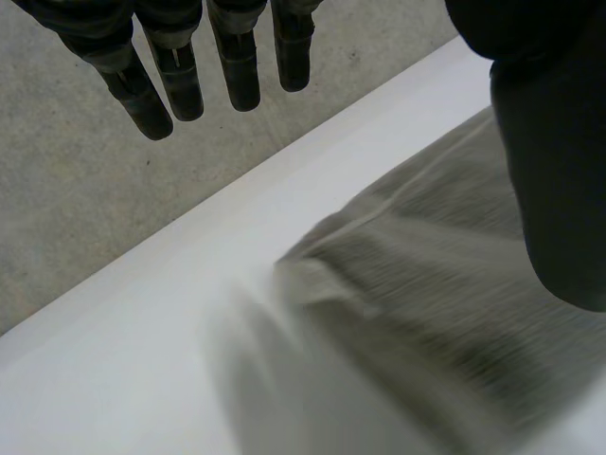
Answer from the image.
What is the distance between the camera and pixel x=275, y=262? Report lengths in mm. A rough figure will do. Number only. Answer: 333
What is the distance between the camera and pixel x=47, y=113? Report lengths in mm. A rough figure will do. Number only. Answer: 510
What is the distance between the camera and pixel x=151, y=147? Report lengths in mm. A rough figure will do. Number only. Answer: 578
What is the distance between the camera and pixel x=225, y=100? Report lengths in mm. A rough figure will do. Number only. Answer: 613
What is the distance between the camera and pixel x=207, y=404? Report lengths in mm. A rough figure will do. Number only. Answer: 228
What is the distance between the camera and pixel x=302, y=148? Report lengths in mm. A rough figure will do. Number only. Answer: 611
What is the depth value of pixel x=120, y=217? Report lengths in mm. A rough figure will do. Number only. Answer: 582
Not the pixel distance, the real one: how far is pixel x=151, y=147 from pixel x=302, y=148? Report lengths in mm. A rough figure will do. Number only. Answer: 239
